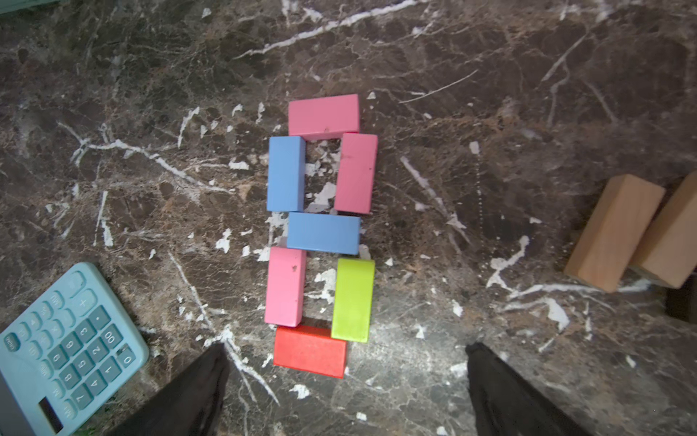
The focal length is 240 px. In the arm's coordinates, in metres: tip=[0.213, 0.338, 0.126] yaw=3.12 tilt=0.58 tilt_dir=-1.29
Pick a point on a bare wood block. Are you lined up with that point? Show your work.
Bare wood block: at (630, 198)
Going straight down, the gripper lands at: (371, 299)
Offset right in the image ≈ 0.178 m
Offset up in the image ≈ 0.070 m
Image right, in the arm's axes = (cos(yaw), sin(yaw)) = (cos(3.12), sin(3.12)) = (-1.000, 0.022)
Image up, in the arm's axes = (-sin(yaw), cos(yaw)) = (-0.022, -1.000)
Move = offset right * image right + offset up * image up = 0.178 * (-1.000, 0.022) + 0.070 * (-0.022, -1.000) = (-0.180, -0.066) m
Goal = tip + move = (0.213, 0.338) + (-0.180, -0.066) = (0.033, 0.272) m
Length of the move = sqrt((-0.180)^2 + (-0.066)^2) = 0.192 m
Lined up (within 0.02 m)? 0.192 >= 0.02, so no
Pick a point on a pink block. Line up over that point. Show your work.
Pink block: at (320, 118)
Going straight down, the gripper lands at: (371, 299)
Offset right in the image ≈ -0.042 m
Offset up in the image ≈ 0.137 m
Image right, in the arm's axes = (cos(yaw), sin(yaw)) = (cos(3.12), sin(3.12)) = (-1.000, 0.022)
Image up, in the arm's axes = (-sin(yaw), cos(yaw)) = (-0.022, -1.000)
Move = offset right * image right + offset up * image up = -0.042 * (-1.000, 0.022) + 0.137 * (-0.022, -1.000) = (0.039, -0.138) m
Goal = tip + move = (0.213, 0.338) + (0.039, -0.138) = (0.252, 0.200) m
Length of the move = sqrt(0.039^2 + (-0.138)^2) = 0.143 m
Already lined up (within 0.02 m)? 0.143 >= 0.02, so no
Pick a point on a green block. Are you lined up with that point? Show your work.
Green block: at (352, 297)
Going straight down, the gripper lands at: (371, 299)
Offset right in the image ≈ -0.016 m
Offset up in the image ≈ 0.001 m
Image right, in the arm's axes = (cos(yaw), sin(yaw)) = (cos(3.12), sin(3.12)) = (-1.000, 0.022)
Image up, in the arm's axes = (-sin(yaw), cos(yaw)) = (-0.022, -1.000)
Move = offset right * image right + offset up * image up = -0.016 * (-1.000, 0.022) + 0.001 * (-0.022, -1.000) = (0.016, -0.001) m
Goal = tip + move = (0.213, 0.338) + (0.016, -0.001) = (0.229, 0.337) m
Length of the move = sqrt(0.016^2 + (-0.001)^2) = 0.016 m
Lined up (within 0.02 m)? 0.016 < 0.02, so yes
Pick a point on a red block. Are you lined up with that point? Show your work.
Red block: at (306, 348)
Going straight down, the gripper lands at: (371, 299)
Offset right in the image ≈ -0.055 m
Offset up in the image ≈ -0.041 m
Image right, in the arm's axes = (cos(yaw), sin(yaw)) = (cos(3.12), sin(3.12)) = (-1.000, 0.022)
Image up, in the arm's axes = (-sin(yaw), cos(yaw)) = (-0.022, -1.000)
Move = offset right * image right + offset up * image up = -0.055 * (-1.000, 0.022) + (-0.041) * (-0.022, -1.000) = (0.056, 0.040) m
Goal = tip + move = (0.213, 0.338) + (0.056, 0.040) = (0.269, 0.378) m
Length of the move = sqrt(0.056^2 + 0.040^2) = 0.069 m
Lined up (within 0.02 m)? 0.069 >= 0.02, so no
